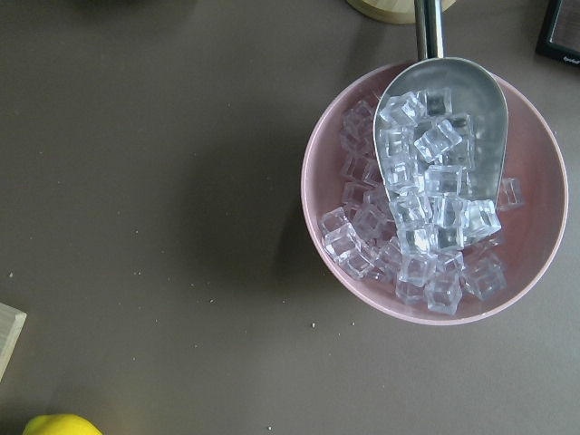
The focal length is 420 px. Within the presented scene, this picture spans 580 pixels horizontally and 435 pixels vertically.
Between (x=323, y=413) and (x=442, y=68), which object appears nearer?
(x=442, y=68)

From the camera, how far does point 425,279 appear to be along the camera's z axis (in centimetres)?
32.5

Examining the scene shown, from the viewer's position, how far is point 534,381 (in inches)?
15.44

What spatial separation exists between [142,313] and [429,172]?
287 millimetres

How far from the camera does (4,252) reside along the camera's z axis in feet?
1.321

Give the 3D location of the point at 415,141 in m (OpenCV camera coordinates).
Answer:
(0.096, -0.057, 0.324)

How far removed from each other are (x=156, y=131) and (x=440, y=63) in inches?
10.64

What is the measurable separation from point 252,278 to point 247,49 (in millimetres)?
233

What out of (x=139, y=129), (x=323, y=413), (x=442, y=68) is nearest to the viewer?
(x=442, y=68)

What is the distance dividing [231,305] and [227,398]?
84 mm

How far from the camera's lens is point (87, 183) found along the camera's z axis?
1.351 feet

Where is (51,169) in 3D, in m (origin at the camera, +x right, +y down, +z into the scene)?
(-0.237, -0.047, 0.413)

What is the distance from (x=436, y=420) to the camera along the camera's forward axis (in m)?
0.387

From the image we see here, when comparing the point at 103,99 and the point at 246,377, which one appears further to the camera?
the point at 103,99

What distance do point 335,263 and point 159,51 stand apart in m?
0.284

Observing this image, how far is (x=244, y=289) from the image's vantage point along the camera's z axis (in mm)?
401

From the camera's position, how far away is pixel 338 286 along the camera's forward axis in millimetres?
402

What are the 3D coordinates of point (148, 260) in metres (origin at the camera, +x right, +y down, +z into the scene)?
(-0.138, 0.043, 0.403)

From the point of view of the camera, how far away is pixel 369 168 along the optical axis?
375 mm

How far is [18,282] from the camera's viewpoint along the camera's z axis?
1.311ft

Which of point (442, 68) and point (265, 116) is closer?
point (442, 68)

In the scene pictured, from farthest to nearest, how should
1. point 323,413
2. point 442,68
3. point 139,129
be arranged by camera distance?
1. point 139,129
2. point 323,413
3. point 442,68

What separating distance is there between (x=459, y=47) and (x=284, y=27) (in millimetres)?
182
